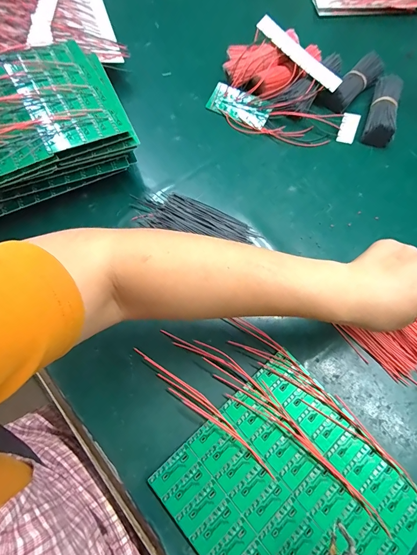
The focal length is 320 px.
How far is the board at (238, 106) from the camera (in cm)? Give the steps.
Opposite edges: (211, 94), (268, 118)
Physical span ≈ 9.7 cm
Span in the image = √((268 − 211)² + (118 − 94)²) = 62 px
Distance from the camera = focal length × physical span / span in the image = 320 × 9.7 / 62 = 50.1 cm
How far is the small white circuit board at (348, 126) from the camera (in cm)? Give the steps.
Opposite edges: (352, 113), (343, 143)
Physical span ≈ 4.7 cm
Span in the image = √((352 − 343)² + (143 − 113)²) = 31 px
Distance from the camera = focal length × physical span / span in the image = 320 × 4.7 / 31 = 48.5 cm
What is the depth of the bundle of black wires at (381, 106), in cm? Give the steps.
Opposite edges: (394, 74), (374, 147)
Physical span ≈ 11.6 cm
Span in the image = √((394 − 374)² + (147 − 74)²) = 76 px
Distance from the camera = focal length × physical span / span in the image = 320 × 11.6 / 76 = 48.8 cm
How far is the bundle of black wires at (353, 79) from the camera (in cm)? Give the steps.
Opposite edges: (318, 105), (378, 55)
Physical span ≈ 12.5 cm
Span in the image = √((378 − 318)² + (105 − 55)²) = 78 px
Distance from the camera = focal length × physical span / span in the image = 320 × 12.5 / 78 = 51.3 cm
